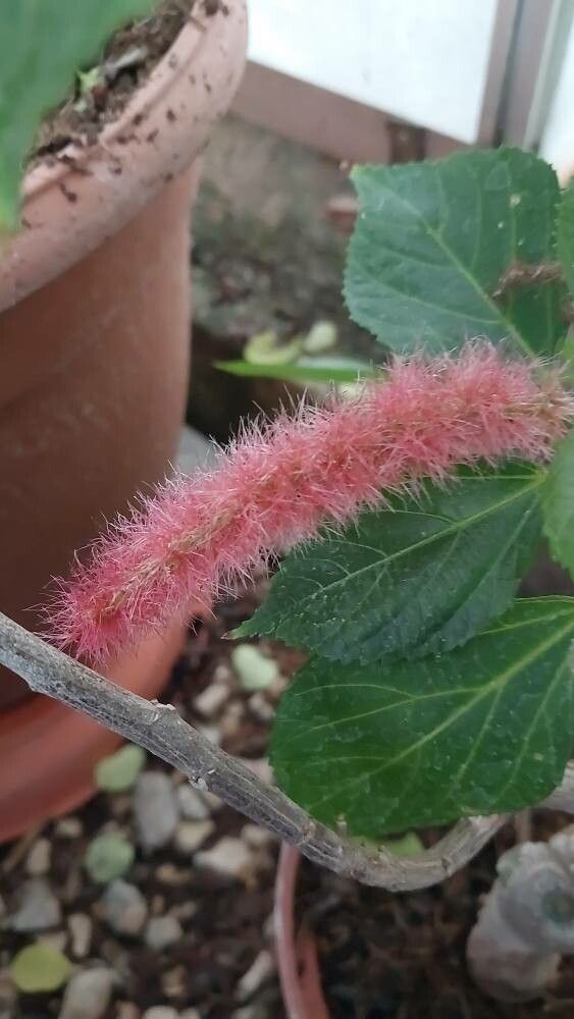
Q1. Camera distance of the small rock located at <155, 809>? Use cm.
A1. 58.7 centimeters or so.

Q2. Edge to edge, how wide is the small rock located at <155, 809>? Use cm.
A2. Close to 1.8 centimeters.

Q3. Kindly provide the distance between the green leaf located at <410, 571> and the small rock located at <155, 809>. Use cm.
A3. ~25.5 centimeters

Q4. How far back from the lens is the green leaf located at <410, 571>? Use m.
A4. Roughly 0.370 meters.

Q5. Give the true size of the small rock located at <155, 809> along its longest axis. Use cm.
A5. Around 3.1 centimeters, longest side.

